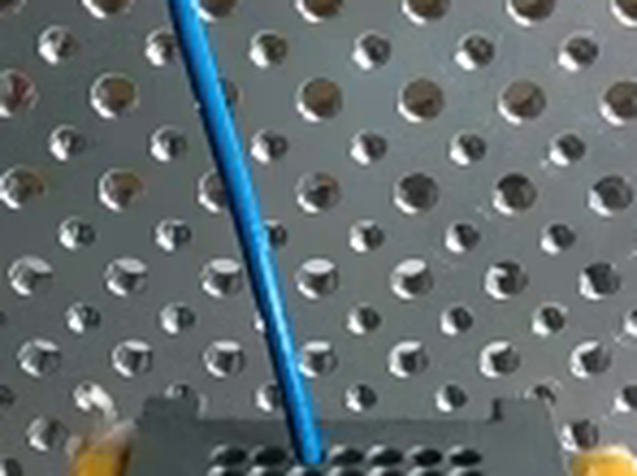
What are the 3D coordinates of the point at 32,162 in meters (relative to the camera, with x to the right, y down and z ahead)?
(-0.057, -0.015, 0.263)

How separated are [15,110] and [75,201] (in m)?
0.02

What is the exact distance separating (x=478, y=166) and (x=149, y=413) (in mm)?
149

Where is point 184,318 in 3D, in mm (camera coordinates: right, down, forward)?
(-29, 17, 283)

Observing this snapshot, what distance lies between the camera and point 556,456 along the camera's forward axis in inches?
4.74

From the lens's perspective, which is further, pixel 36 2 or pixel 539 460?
pixel 36 2

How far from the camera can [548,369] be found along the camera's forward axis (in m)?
0.29

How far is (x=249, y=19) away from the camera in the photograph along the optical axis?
25.1 centimetres

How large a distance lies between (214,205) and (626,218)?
0.09 metres

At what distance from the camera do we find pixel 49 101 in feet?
0.84

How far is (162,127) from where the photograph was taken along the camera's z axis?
0.853 feet

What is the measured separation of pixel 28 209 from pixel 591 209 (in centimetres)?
11.6

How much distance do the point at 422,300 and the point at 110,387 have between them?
0.07 meters

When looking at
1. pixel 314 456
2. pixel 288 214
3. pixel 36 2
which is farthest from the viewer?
pixel 288 214

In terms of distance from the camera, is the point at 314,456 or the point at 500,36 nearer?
the point at 314,456

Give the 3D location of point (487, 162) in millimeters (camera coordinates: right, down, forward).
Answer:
(34, -15, 264)

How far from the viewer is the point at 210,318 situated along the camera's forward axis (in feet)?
0.92

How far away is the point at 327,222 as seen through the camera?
27.0 centimetres

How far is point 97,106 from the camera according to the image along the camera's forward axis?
25.9cm

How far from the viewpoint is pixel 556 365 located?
28.6 cm

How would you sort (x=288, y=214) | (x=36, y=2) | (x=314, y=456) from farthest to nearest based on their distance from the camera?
1. (x=288, y=214)
2. (x=36, y=2)
3. (x=314, y=456)

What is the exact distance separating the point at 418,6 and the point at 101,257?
0.272 feet
